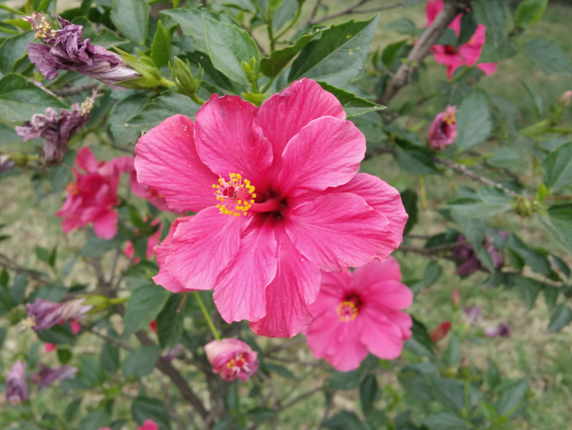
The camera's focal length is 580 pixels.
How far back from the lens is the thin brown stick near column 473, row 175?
Measured from the camera, the thin brown stick near column 473, row 175 is 34.2 cm away.
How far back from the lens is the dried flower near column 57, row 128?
Measured from the camera, the dried flower near column 57, row 128 is 28.0 cm away.
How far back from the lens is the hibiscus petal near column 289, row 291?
Measured from the camera, the hibiscus petal near column 289, row 291 is 24.2 cm away.
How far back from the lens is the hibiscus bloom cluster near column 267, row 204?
Measured from the camera, the hibiscus bloom cluster near column 267, row 204 is 25.8 cm away.
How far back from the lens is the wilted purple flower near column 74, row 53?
Measured from the camera, the wilted purple flower near column 74, row 53 is 24.0 cm away.
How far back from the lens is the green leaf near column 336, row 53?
Measured from the camera, the green leaf near column 336, row 53 is 27.0 cm away.
